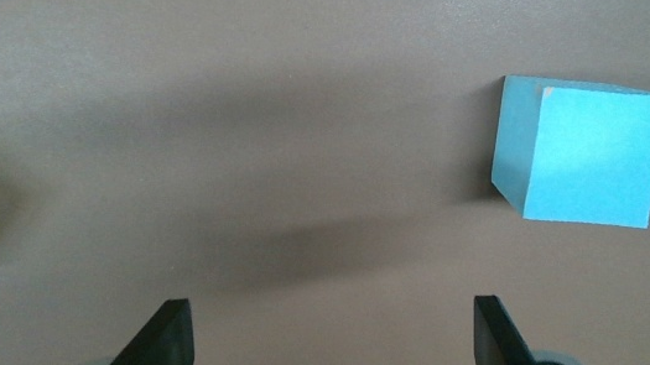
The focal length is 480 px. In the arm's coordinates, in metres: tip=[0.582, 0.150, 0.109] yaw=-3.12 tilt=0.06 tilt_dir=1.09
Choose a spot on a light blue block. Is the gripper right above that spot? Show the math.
Light blue block: at (586, 154)
Where the gripper would land: (350, 199)
Offset right in the picture ≈ 0.108 m
Offset up in the picture ≈ 0.039 m
Picture right, in the arm's axes = (cos(yaw), sin(yaw)) = (cos(-3.12), sin(-3.12)) = (-1.000, -0.022)
Picture up, in the arm's axes = (-sin(yaw), cos(yaw)) = (0.022, -1.000)
Move = offset right × picture right + offset up × picture up = 0.108 × (-1.000, -0.022) + 0.039 × (0.022, -1.000) = (-0.107, -0.041) m
Goal = tip + move = (0.582, 0.150) + (-0.107, -0.041) = (0.475, 0.109) m
Length of the move = √((-0.107)² + (-0.041)²) = 0.115 m
Lined up (within 0.02 m)? 0.115 ≥ 0.02, so no
